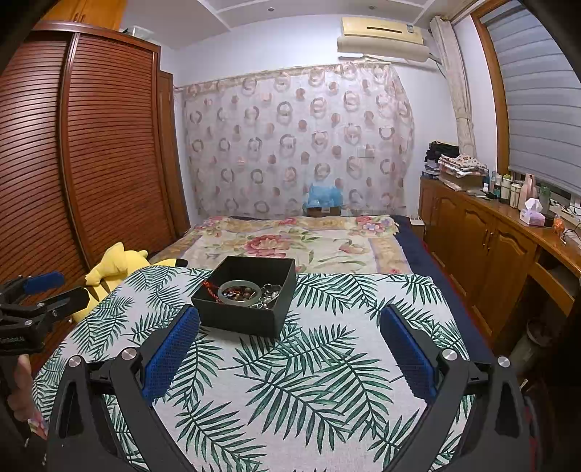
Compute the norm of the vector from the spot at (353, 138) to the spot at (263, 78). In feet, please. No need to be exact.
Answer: 3 feet
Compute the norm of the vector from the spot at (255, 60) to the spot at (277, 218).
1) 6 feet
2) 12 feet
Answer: 1)
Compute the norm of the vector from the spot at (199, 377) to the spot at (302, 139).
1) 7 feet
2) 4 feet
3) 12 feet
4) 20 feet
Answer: 1)
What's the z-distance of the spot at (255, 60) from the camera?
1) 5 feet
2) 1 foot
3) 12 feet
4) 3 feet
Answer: 1)
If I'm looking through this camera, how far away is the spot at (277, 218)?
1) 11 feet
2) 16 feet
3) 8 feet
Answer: 3)
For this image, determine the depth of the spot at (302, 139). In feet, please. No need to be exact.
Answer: 6 feet
